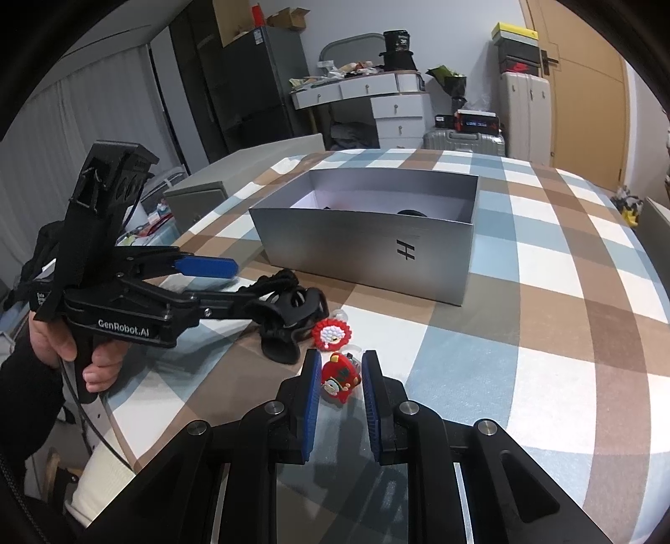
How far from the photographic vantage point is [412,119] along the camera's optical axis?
1.35m

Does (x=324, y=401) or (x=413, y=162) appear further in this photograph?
(x=413, y=162)

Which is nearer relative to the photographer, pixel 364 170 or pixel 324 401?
pixel 324 401

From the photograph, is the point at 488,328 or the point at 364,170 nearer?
the point at 488,328

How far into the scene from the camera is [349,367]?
0.12 meters

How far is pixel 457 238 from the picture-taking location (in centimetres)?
13.6

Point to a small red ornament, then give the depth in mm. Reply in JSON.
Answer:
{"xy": [340, 378], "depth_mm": 119}

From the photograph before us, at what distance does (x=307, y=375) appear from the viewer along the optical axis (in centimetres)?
9.8

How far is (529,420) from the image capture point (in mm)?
98

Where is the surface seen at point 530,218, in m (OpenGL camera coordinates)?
(0.218, 0.084, -0.232)

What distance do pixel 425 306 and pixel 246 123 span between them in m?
2.42

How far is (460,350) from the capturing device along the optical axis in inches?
5.64

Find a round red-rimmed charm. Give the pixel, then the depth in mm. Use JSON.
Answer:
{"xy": [332, 332], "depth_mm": 154}

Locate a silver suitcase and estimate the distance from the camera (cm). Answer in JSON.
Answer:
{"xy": [465, 139], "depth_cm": 109.1}

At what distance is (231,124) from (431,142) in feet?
6.22

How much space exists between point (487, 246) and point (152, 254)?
11.74 inches

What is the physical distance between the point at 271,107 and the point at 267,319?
214.2 centimetres

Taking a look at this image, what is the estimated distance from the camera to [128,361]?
0.607 ft

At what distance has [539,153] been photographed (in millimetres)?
1037

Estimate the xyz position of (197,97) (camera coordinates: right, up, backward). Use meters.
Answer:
(-1.501, 2.004, -1.783)
